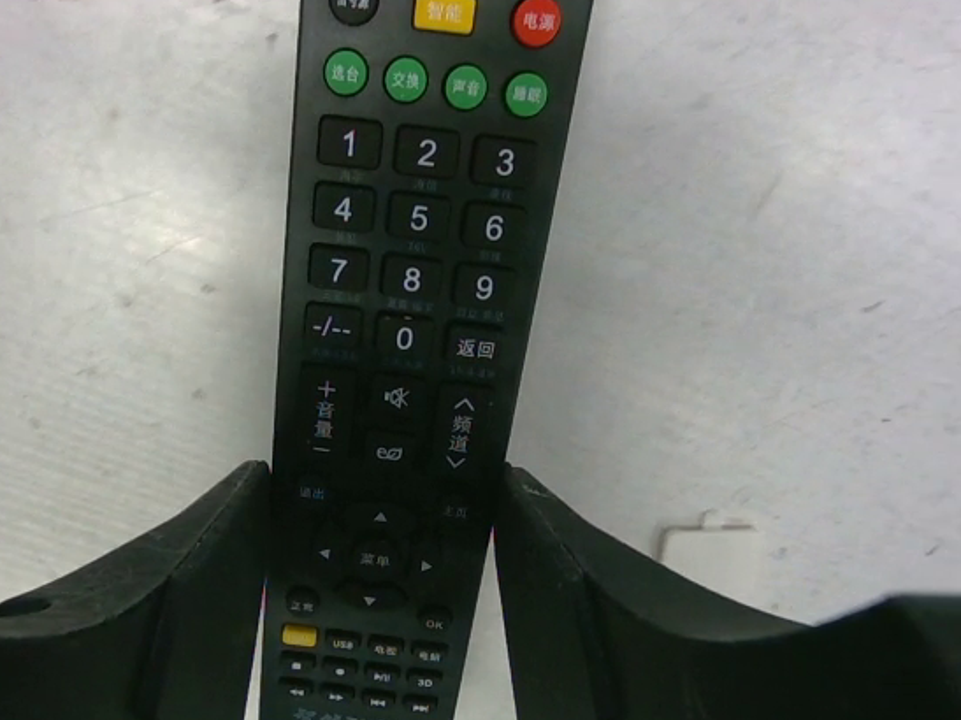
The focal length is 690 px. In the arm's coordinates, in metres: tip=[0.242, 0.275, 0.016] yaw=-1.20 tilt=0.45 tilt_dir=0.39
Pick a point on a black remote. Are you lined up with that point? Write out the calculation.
Black remote: pixel (436, 83)
Going straight down, the gripper lands at: (381, 479)
Error right in the picture ≈ 0.009 m
Error up in the picture ≈ 0.078 m
Picture right, in the arm's axes = (cos(yaw), sin(yaw)) = (cos(-1.20), sin(-1.20)) = (0.362, -0.932)
Picture up, in the arm's axes = (-sin(yaw), cos(yaw)) = (0.932, 0.362)
Move = error right × picture right + error up × picture up = 0.009 × (0.362, -0.932) + 0.078 × (0.932, 0.362) = (0.076, 0.020) m
Goal = tip + move = (0.242, 0.275) + (0.076, 0.020) = (0.318, 0.295) m
Length of the move = √(0.076² + 0.020²) = 0.079 m
Lined up (within 0.02 m)? 0.079 ≥ 0.02, so no
